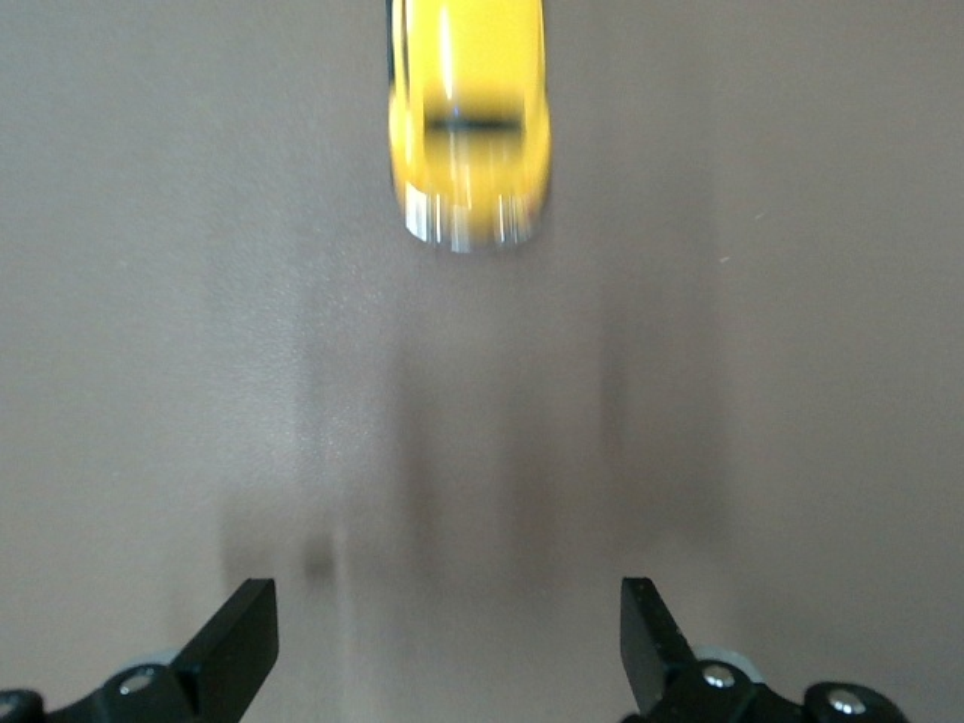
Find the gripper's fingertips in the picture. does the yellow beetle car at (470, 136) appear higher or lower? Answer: In the picture, the yellow beetle car at (470, 136) appears higher than the gripper's fingertips.
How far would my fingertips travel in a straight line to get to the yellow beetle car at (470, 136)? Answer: I'd put it at 12 cm.
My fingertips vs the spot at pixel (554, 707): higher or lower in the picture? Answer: In the picture, the fingertips appear higher than the spot at pixel (554, 707).
